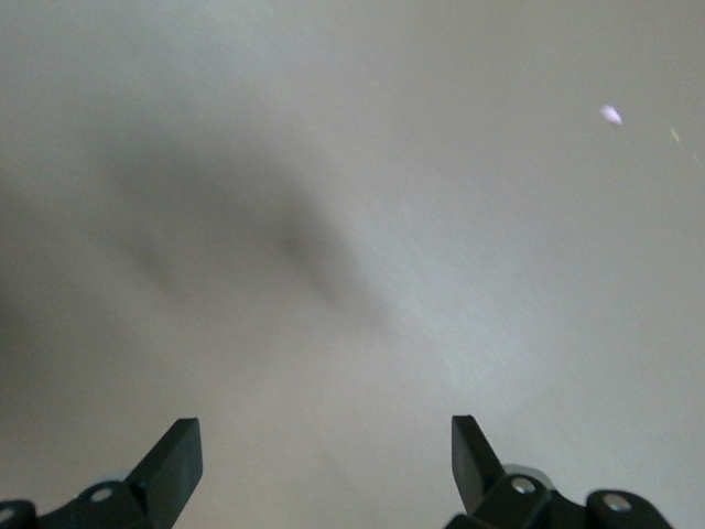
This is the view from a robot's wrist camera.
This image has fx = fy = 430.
The depth of the point at (572,269) is 287 mm.
Relative to the camera, the point at (571,436) sits at a depth of 301 mm.
Looking through the camera, the point at (387,40) is about 263 mm away.
The point at (22,309) is at a depth of 268 mm.
The point at (208,266) lies at a distance from the point at (132,234) of about 51 mm.
Relative to the camera, the point at (132,234) sits at a depth of 267 mm.
